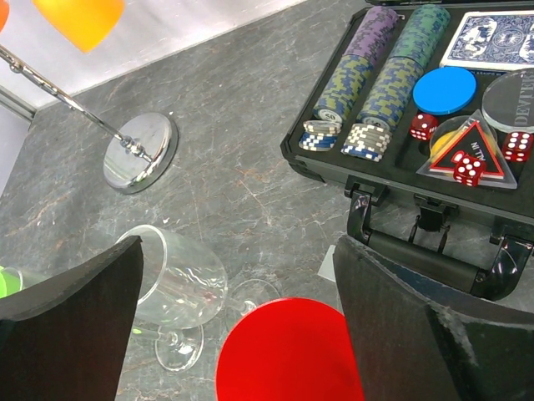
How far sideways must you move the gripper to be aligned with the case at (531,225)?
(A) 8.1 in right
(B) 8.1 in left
(A)
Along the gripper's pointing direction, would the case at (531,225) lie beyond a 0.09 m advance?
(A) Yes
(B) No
(B)
